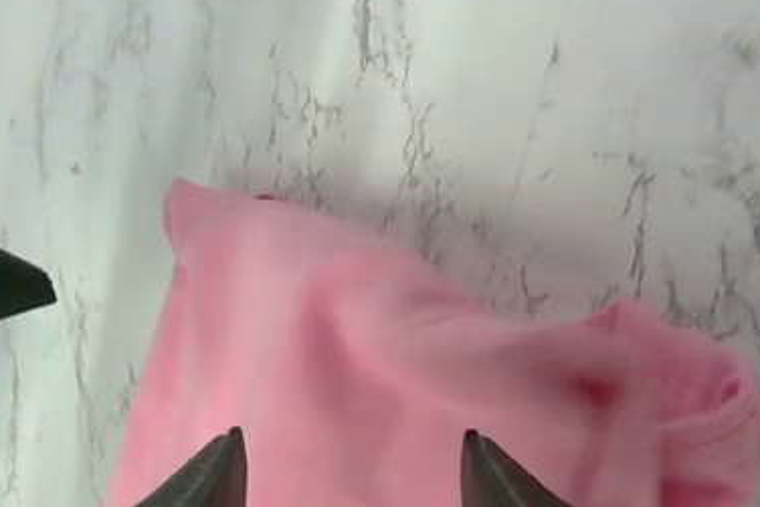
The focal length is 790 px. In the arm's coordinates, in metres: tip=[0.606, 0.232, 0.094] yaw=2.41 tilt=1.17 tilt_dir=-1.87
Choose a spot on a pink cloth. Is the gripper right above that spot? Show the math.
Pink cloth: pixel (314, 336)
Going straight down, the gripper lands at: (563, 452)
Error right in the picture: about -0.044 m
Error up in the picture: about 0.030 m
Picture right, in the arm's axes = (cos(yaw), sin(yaw)) = (cos(2.41), sin(2.41)) = (-0.744, 0.668)
Picture up, in the arm's axes = (-sin(yaw), cos(yaw)) = (-0.668, -0.744)
Move = error right * picture right + error up * picture up = -0.044 * (-0.744, 0.668) + 0.030 * (-0.668, -0.744) = (0.013, -0.052) m
Goal = tip + move = (0.606, 0.232) + (0.013, -0.052) = (0.619, 0.180) m
Distance to move = sqrt(0.013^2 + (-0.052)^2) = 0.054 m
Lined up (within 0.02 m)? 0.054 >= 0.02, so no
